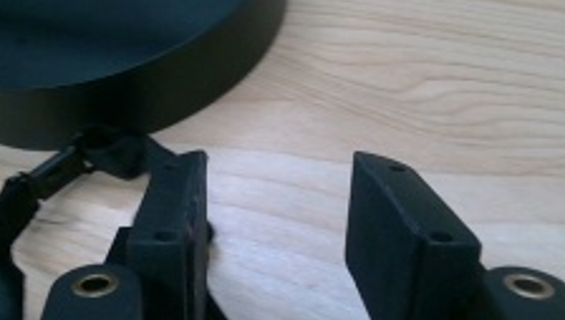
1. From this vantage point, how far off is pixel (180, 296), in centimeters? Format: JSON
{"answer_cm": 7.5}
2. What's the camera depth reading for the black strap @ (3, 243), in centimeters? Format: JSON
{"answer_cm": 15.1}
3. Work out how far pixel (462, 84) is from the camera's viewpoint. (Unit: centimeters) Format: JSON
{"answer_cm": 18.7}
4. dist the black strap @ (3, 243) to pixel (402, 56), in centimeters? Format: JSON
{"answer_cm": 14.2}
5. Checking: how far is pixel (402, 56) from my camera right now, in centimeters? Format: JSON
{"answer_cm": 19.6}
